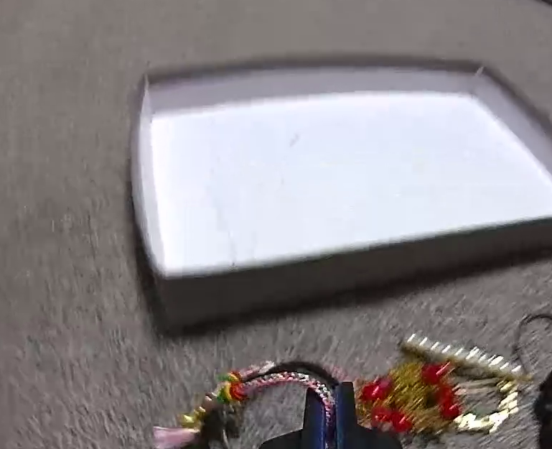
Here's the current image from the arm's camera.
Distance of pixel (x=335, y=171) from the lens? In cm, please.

27.3 cm

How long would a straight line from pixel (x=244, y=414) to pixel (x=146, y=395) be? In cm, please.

4.1 cm

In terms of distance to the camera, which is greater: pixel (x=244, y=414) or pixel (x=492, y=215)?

Pixel (x=492, y=215)

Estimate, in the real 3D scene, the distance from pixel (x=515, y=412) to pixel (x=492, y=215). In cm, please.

13.5 cm

